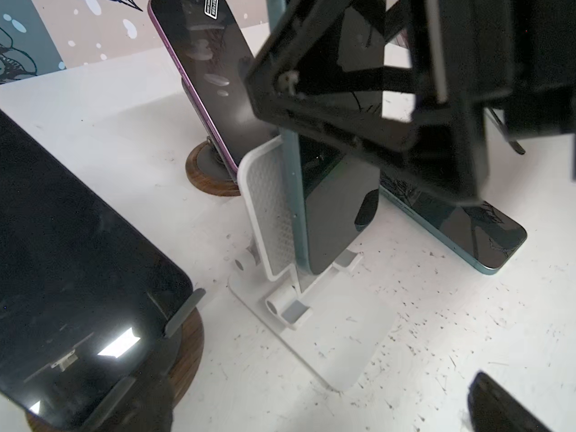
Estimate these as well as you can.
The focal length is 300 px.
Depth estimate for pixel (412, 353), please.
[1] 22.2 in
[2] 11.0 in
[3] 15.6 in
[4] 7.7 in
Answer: [4] 7.7 in
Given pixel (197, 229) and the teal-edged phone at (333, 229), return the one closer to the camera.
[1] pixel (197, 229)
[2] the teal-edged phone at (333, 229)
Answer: [2] the teal-edged phone at (333, 229)
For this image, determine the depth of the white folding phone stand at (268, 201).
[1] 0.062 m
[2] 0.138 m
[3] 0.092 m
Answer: [2] 0.138 m
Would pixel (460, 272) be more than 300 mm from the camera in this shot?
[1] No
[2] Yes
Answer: [1] No
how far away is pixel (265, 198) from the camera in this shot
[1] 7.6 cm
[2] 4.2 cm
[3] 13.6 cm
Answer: [3] 13.6 cm
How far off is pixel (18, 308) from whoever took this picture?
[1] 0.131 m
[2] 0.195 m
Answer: [1] 0.131 m
